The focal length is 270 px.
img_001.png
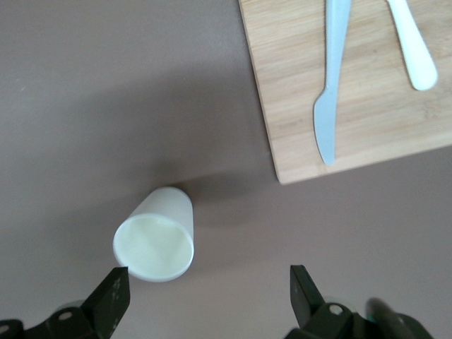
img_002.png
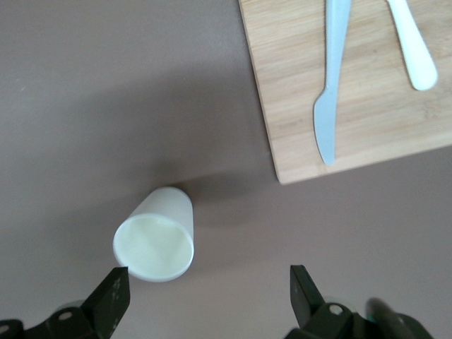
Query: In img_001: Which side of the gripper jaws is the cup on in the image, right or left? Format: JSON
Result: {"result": "left"}
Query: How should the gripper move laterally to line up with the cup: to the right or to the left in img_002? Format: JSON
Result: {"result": "left"}
